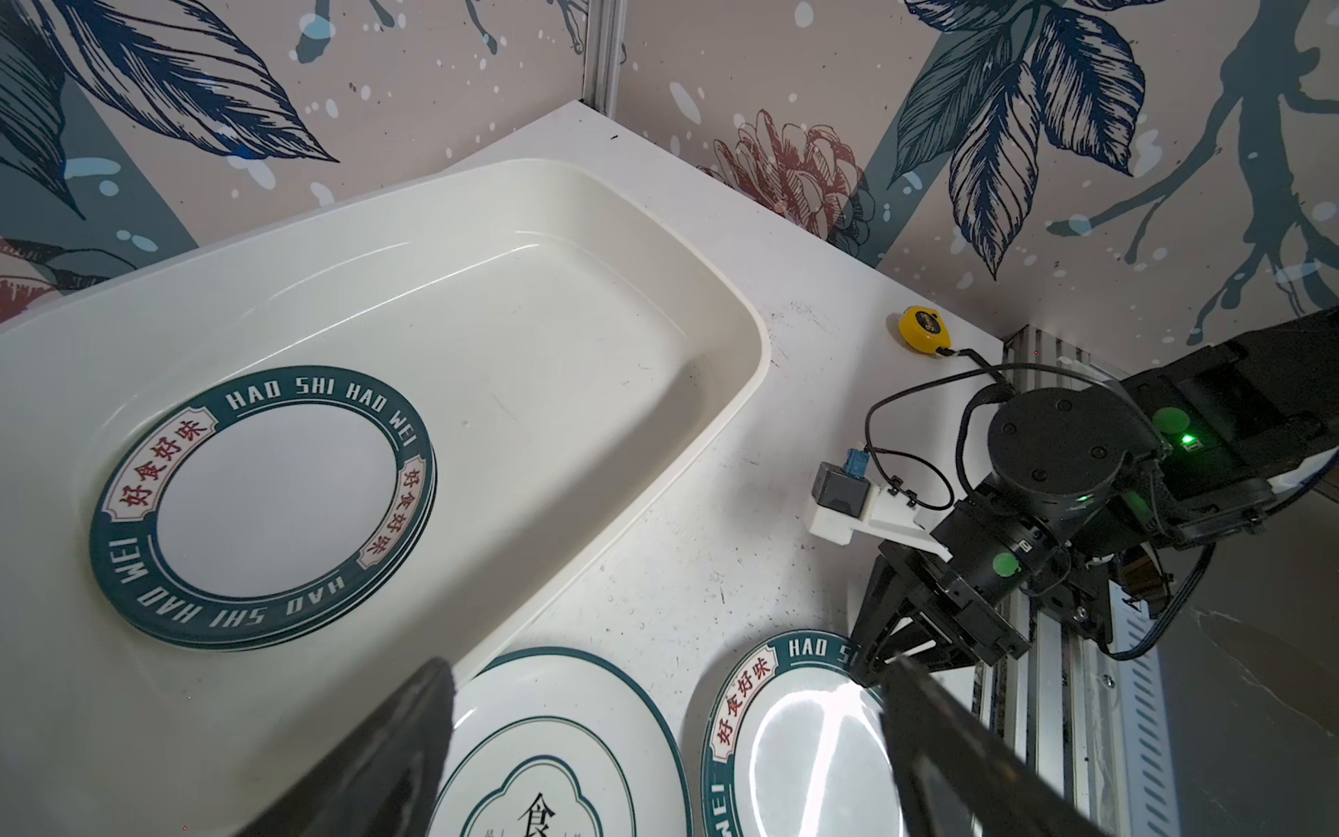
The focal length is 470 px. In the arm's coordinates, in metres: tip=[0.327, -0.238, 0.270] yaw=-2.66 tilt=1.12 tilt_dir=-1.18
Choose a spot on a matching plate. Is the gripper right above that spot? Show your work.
Matching plate: pixel (268, 508)
Going straight down, the gripper lands at: (584, 755)
Offset right in the image ≈ -0.223 m
Offset up in the image ≈ 0.124 m
Image right, in the arm's axes = (cos(yaw), sin(yaw)) = (cos(-2.66), sin(-2.66)) = (-0.886, -0.463)
Image up, in the arm's axes = (-sin(yaw), cos(yaw)) = (0.463, -0.886)
Move = offset right × image right + offset up × image up = -0.223 × (-0.886, -0.463) + 0.124 × (0.463, -0.886) = (0.255, -0.007) m
Target = tip + move = (0.327, -0.238) + (0.255, -0.007) = (0.582, -0.245) m
Length of the move = √(0.255² + (-0.007)²) = 0.255 m
Lined up (within 0.02 m)? 0.255 ≥ 0.02, so no
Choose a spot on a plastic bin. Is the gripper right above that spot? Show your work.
Plastic bin: pixel (580, 289)
Going straight down, the gripper lands at: (584, 755)
Offset right in the image ≈ -0.043 m
Offset up in the image ≈ 0.378 m
Image right, in the arm's axes = (cos(yaw), sin(yaw)) = (cos(-2.66), sin(-2.66)) = (-0.886, -0.463)
Image up, in the arm's axes = (-sin(yaw), cos(yaw)) = (0.463, -0.886)
Move = offset right × image right + offset up × image up = -0.043 × (-0.886, -0.463) + 0.378 × (0.463, -0.886) = (0.213, -0.315) m
Target = tip + move = (0.327, -0.238) + (0.213, -0.315) = (0.540, -0.553) m
Length of the move = √(0.213² + (-0.315)²) = 0.380 m
Lined up (within 0.02 m)? 0.380 ≥ 0.02, so no
